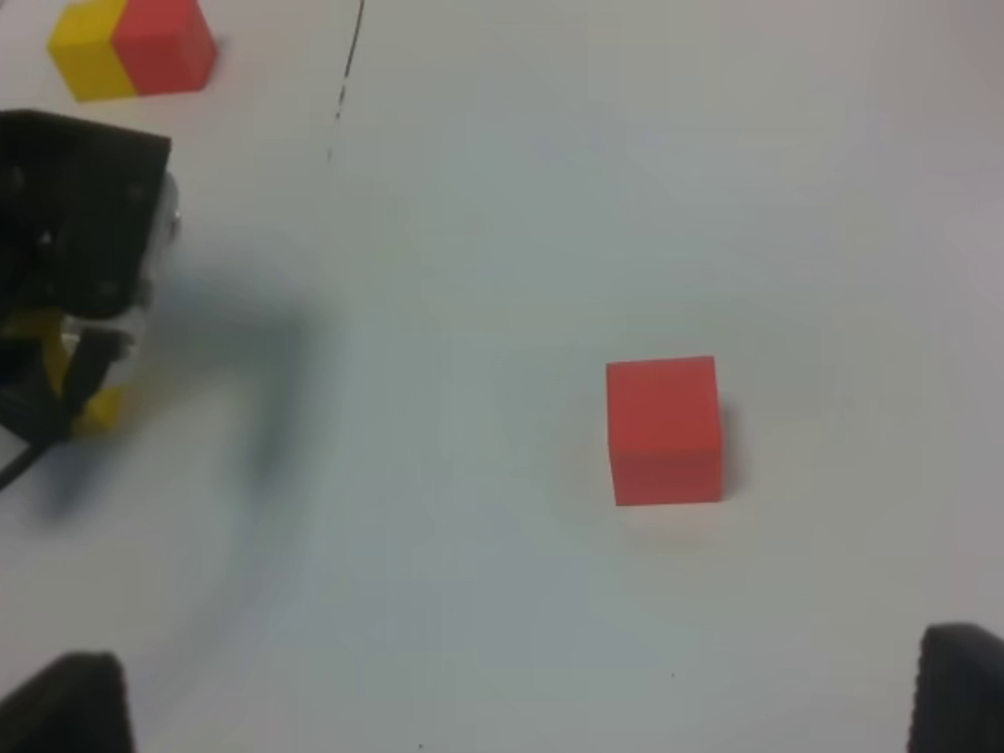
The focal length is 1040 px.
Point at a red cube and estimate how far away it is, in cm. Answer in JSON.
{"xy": [663, 428], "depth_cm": 33.9}
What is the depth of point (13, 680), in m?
0.349
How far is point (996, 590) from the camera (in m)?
0.330
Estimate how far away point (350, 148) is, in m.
0.511
